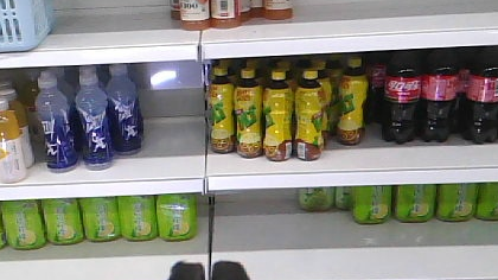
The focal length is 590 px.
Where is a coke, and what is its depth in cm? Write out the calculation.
Position in the image: (402, 75)
Edges: (385, 95), (418, 98)
Span in the image = sqrt((418 - 385)^2 + (98 - 95)^2) = 33 px
Actual span: about 7.3 cm
Distance = focal length * actual span / span in the image = 590 * 7.3 / 33 = 130.5 cm
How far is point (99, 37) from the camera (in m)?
1.252
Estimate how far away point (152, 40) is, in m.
1.207
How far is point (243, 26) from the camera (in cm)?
126.8
